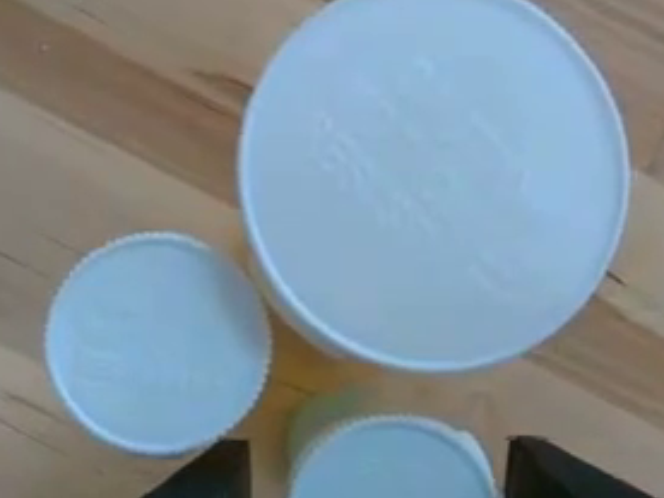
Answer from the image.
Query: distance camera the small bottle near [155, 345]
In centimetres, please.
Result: Approx. 9.1 cm
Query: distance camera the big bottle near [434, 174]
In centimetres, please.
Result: Approx. 8.8 cm
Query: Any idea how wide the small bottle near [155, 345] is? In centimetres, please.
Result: Approx. 2.6 cm
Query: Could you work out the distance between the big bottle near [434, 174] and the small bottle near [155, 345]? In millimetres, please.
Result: Approx. 38 mm
